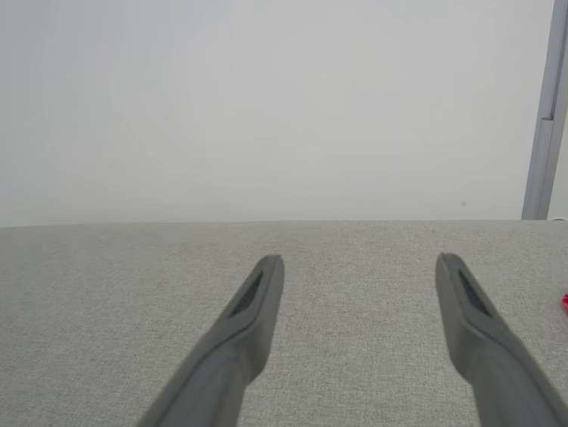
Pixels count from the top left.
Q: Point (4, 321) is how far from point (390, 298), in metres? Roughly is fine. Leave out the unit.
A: 0.36
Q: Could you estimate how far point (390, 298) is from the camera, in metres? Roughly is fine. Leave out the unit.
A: 0.32
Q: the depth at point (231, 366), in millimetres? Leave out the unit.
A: 79
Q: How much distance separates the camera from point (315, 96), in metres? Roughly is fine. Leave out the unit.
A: 0.61
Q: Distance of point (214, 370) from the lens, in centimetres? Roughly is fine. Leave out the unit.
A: 8
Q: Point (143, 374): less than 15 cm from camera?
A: no
